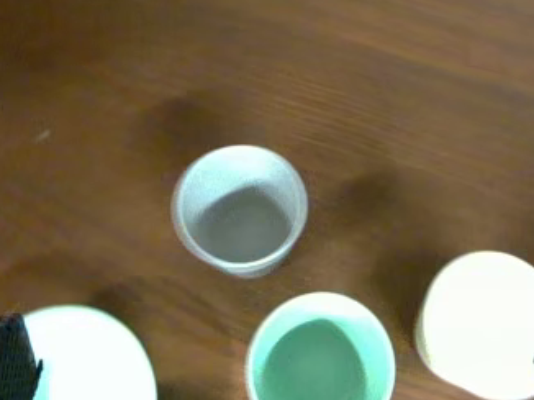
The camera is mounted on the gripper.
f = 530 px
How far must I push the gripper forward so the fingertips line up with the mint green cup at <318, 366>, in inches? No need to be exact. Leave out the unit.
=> 7
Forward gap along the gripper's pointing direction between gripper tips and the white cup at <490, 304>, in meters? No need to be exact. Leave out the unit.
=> 0.16
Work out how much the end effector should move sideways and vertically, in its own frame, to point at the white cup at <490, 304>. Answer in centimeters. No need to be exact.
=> right: 11, then down: 13
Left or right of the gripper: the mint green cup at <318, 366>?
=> right
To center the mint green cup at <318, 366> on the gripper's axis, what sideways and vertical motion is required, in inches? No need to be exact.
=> right: 1, then down: 8
